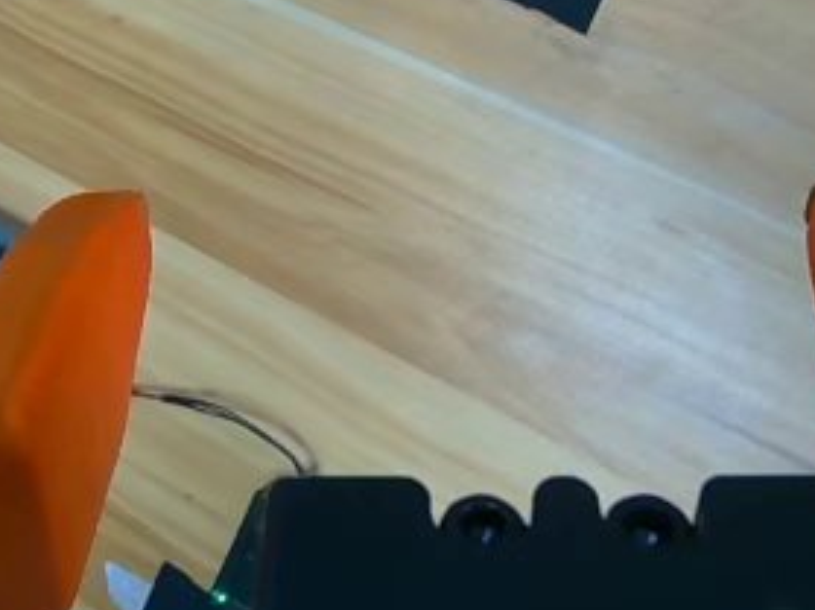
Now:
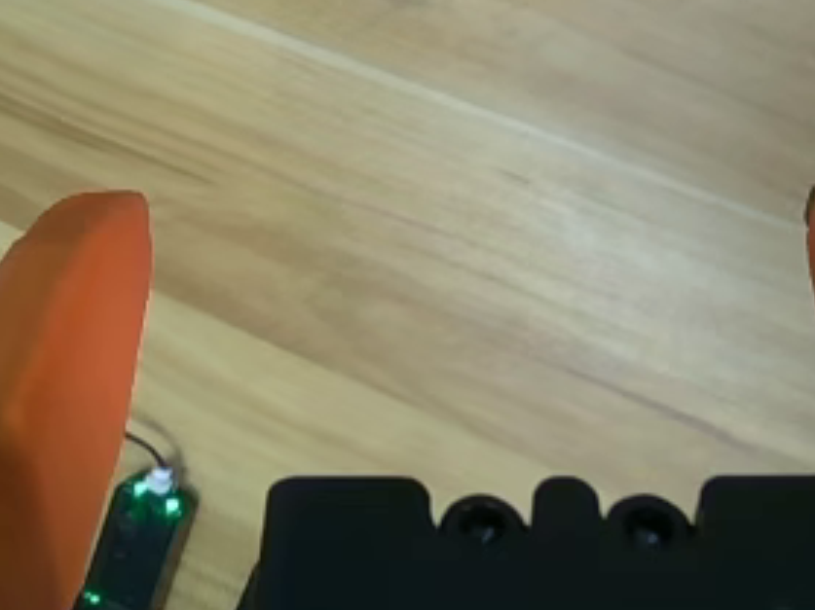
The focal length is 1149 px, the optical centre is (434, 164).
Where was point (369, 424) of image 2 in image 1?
[506, 451]
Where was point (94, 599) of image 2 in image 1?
[221, 598]
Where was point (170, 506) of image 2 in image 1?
hidden
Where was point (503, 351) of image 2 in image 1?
[644, 391]
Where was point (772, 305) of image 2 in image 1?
out of view
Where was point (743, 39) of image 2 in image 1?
out of view
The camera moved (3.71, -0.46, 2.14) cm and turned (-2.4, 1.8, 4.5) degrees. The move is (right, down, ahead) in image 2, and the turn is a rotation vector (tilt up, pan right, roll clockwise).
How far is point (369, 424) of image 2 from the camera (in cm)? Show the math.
In image 1: (506, 451)
Lens distortion: small
Corrected for the turn = (506, 451) rotated by (2.4, -1.8, -4.5) degrees = (490, 395)
Parallax in x = 490 − 369 = 121 px
Pixels from centre = 490 − 434 = 56 px
Depth = (focal length × move right − pixels from centre × move ahead) ÷ parallax = (1149 × 3.71 − 56 × 2.14) ÷ 121 = (4262.79 − 119.84) ÷ 121 = 4142.95 ÷ 121 = 34.2 cm
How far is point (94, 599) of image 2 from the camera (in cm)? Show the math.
In image 1: (221, 598)
Lens distortion: small
Corrected for the turn = (221, 598) rotated by (2.4, -1.8, -4.5) degrees = (220, 563)
Parallax in x = 220 − 94 = 126 px
Pixels from centre = 220 − 434 = -214 px
Depth = (focal length × move right − pixels from centre × move ahead) ÷ parallax = (1149 × 3.71 − (-214) × 2.14) ÷ 126 = (4262.79 − (-457.96)) ÷ 126 = 4720.75 ÷ 126 = 37.5 cm
